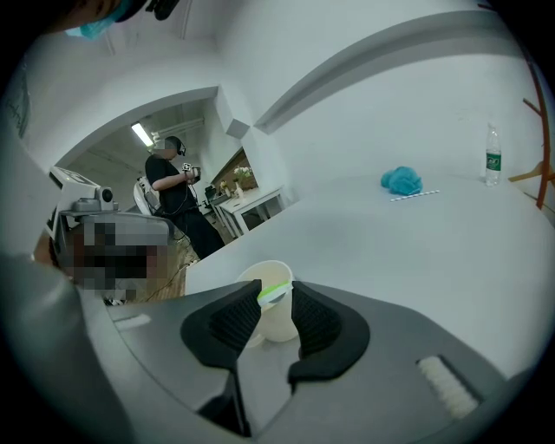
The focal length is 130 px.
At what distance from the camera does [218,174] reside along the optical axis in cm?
342.9

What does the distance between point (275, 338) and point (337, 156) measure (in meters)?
1.035

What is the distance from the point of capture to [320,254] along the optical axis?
281mm

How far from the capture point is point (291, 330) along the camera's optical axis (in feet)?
0.460

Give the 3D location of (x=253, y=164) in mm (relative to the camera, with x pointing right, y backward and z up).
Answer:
(-300, -1513, 666)

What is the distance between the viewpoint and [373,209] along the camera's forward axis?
0.351 m

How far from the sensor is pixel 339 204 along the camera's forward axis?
1.549ft

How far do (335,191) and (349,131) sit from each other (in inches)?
18.26

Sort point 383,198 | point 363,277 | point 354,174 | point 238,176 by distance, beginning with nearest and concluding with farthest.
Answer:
point 363,277 → point 383,198 → point 354,174 → point 238,176

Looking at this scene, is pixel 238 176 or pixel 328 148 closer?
pixel 328 148

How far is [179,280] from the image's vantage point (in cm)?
159.6

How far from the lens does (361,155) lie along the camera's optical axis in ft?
2.342

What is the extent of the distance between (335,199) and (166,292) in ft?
7.651

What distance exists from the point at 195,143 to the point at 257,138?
3.835 m

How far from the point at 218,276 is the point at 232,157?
2.316m

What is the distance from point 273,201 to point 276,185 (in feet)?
0.795

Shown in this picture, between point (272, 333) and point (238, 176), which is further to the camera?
point (238, 176)

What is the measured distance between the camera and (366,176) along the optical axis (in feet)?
2.206

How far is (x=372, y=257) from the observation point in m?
0.215

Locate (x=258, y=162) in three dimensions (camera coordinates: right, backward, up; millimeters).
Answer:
(-220, -1407, 639)

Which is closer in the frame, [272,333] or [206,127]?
[272,333]

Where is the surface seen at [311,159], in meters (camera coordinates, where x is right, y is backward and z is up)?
(0.287, -1.053, 0.507)

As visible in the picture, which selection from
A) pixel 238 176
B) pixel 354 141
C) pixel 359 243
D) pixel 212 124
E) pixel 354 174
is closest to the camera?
pixel 359 243
